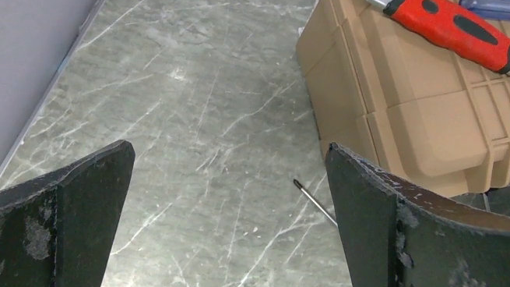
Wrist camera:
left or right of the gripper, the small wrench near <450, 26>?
Going by the photo, right.

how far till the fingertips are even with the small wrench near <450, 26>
Around 13.1 centimetres to go.

